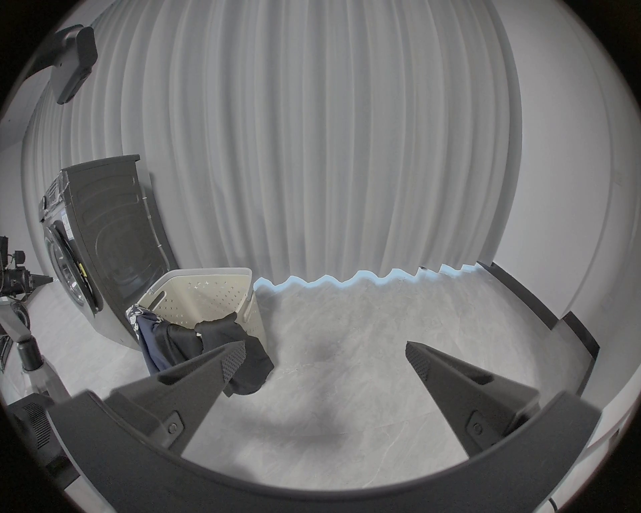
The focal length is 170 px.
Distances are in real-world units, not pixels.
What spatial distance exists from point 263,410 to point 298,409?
0.117 m

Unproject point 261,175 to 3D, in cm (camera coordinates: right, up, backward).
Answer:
(-26.4, 36.1, -70.8)

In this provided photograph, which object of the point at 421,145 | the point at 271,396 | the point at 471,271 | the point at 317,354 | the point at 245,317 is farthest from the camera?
the point at 471,271

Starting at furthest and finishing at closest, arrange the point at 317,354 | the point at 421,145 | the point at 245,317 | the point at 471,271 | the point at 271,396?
1. the point at 471,271
2. the point at 421,145
3. the point at 317,354
4. the point at 271,396
5. the point at 245,317

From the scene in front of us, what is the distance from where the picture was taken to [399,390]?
1.596 feet

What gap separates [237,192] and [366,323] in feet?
2.896

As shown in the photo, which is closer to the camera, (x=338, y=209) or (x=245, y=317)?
(x=245, y=317)

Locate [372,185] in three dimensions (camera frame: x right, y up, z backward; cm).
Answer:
(24.8, 34.3, -79.2)

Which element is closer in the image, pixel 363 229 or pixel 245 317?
pixel 245 317

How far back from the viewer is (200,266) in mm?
990

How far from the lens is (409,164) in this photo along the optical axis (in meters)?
0.732

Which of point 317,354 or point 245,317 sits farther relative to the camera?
point 317,354

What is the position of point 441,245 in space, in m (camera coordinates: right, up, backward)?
(0.771, 0.069, -0.981)

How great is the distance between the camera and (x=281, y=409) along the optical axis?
44.6 cm

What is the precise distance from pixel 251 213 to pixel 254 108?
49.8 centimetres

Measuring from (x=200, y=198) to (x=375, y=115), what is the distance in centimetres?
94.4

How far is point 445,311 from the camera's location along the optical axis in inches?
31.38

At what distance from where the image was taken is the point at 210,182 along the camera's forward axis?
2.549 ft

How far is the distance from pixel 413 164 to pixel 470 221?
57.4cm

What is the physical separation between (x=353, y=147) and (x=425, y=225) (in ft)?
1.903

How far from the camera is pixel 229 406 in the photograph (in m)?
0.434

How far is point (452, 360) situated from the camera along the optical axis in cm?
6.6

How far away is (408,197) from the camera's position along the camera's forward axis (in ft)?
2.703
